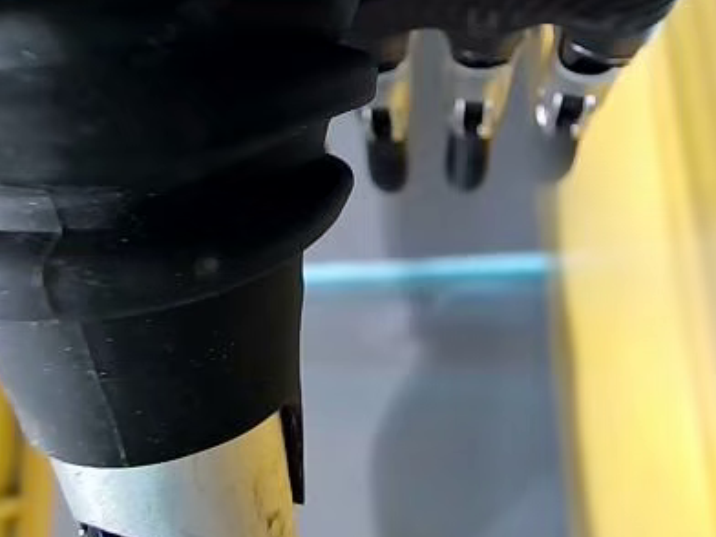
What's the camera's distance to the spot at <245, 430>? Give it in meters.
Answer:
0.084 m
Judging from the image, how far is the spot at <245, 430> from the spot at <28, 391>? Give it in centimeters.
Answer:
3.0 cm
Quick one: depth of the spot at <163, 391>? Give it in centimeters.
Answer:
7.6 cm
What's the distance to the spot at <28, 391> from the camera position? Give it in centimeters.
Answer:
8.0 cm
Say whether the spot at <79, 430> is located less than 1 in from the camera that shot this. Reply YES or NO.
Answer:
NO
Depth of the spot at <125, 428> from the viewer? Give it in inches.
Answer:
3.1 in
